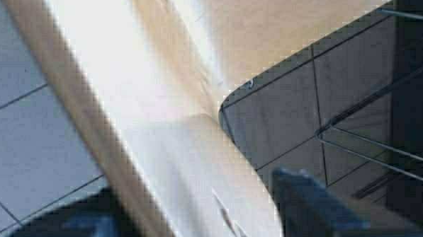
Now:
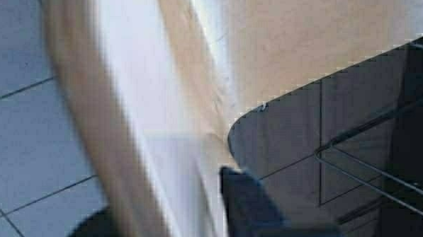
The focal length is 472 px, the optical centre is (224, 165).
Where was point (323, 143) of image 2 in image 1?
[323, 123]
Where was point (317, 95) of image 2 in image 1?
[311, 76]
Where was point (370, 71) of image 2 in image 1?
[362, 47]
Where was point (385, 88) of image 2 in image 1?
[379, 63]
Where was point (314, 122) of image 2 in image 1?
[312, 103]
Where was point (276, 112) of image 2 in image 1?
[273, 97]
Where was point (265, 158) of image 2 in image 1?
[267, 144]
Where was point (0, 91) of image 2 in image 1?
[2, 100]
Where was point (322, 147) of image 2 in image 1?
[322, 128]
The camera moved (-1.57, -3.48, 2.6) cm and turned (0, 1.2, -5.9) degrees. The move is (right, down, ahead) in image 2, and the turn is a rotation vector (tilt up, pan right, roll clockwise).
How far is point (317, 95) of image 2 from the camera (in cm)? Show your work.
Match in image 1: (311, 76)
Lens distortion: small
Corrected for the turn = (311, 76) rotated by (0, -1.2, 5.9) degrees = (309, 85)
Disparity in y = 85 - 95 = -10 px
Pixels from centre = 85 - 165 = -80 px
Depth = (focal length * move down - pixels from centre * move ahead) / disparity = (472 * (-3.48) - (-80) * 2.6) / (-10) = (-1642.56 - (-208)) / (-10) = -1434.56 / (-10) = 143.5 cm
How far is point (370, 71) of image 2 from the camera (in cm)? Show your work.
Match in image 1: (362, 47)
Lens distortion: small
Corrected for the turn = (362, 47) rotated by (0, -1.2, 5.9) degrees = (363, 62)
Disparity in y = 62 - 71 = -9 px, too small to triangulate
Depth by eye ~ 145.5 cm
